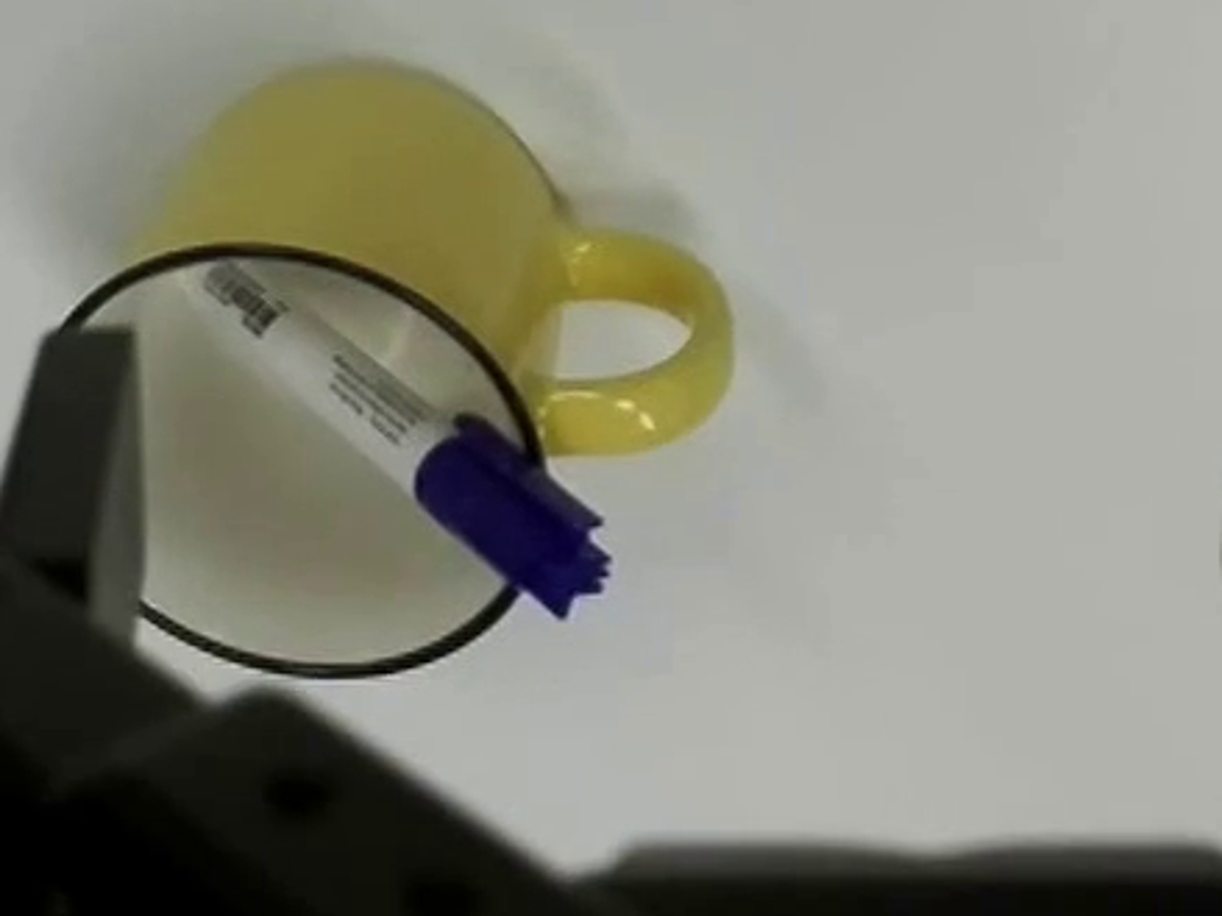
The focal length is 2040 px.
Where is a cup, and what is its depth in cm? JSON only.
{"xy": [363, 179], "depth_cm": 38.8}
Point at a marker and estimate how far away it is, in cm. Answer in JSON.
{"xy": [449, 458], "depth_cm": 36.9}
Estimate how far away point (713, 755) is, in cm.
49.9
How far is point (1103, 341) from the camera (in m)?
0.422
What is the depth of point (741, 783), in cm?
50.2
